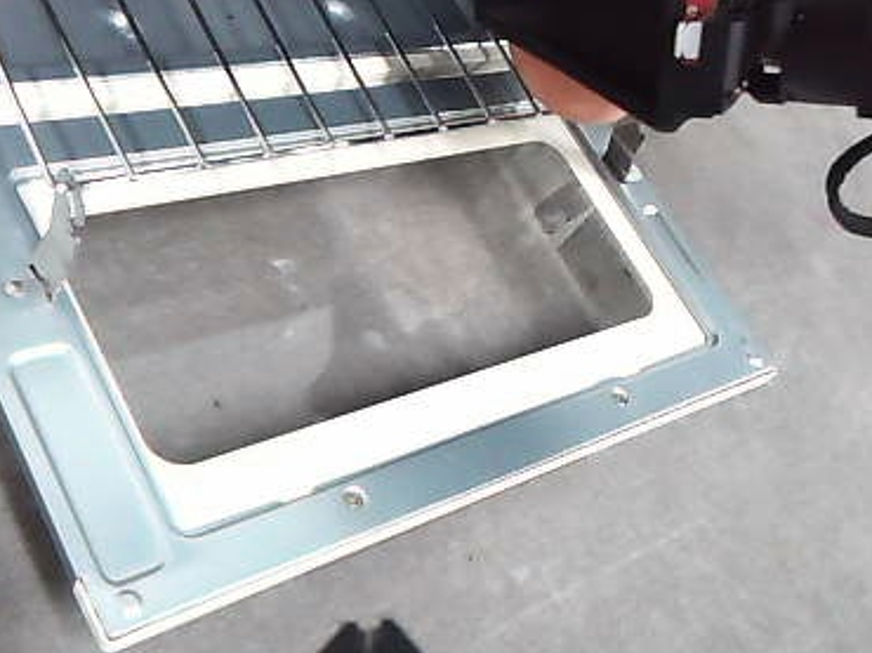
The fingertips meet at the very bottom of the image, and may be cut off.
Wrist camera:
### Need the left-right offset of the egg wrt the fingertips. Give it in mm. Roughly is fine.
Right by 68 mm.

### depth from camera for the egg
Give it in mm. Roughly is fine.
Around 396 mm.

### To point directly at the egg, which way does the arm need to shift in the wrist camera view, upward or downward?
Up.

